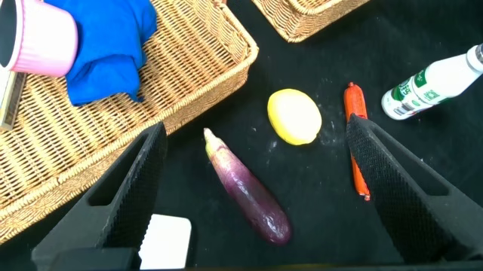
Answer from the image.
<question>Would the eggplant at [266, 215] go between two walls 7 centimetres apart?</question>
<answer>yes</answer>
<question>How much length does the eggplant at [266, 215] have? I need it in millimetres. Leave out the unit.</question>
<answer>171</answer>
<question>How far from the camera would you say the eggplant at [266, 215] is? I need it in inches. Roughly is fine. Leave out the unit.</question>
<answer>11</answer>
